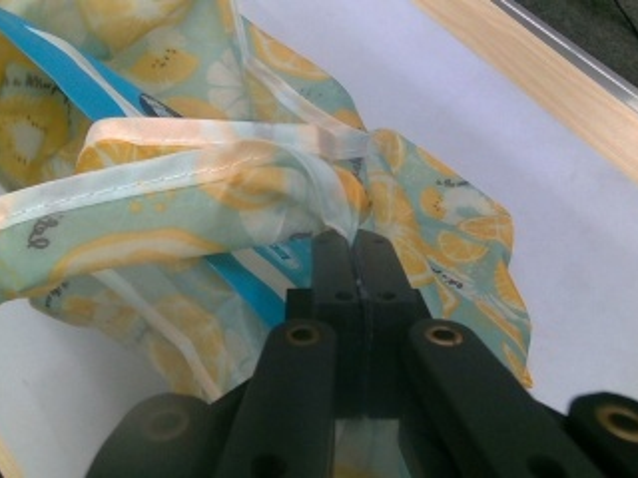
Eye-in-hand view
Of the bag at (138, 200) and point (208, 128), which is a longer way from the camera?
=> point (208, 128)
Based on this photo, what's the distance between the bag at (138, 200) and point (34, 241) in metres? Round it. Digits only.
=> 0.03
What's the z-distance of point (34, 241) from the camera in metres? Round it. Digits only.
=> 0.11
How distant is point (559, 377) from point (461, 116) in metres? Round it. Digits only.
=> 0.22
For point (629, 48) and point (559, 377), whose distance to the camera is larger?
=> point (629, 48)
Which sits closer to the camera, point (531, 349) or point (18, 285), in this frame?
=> point (18, 285)
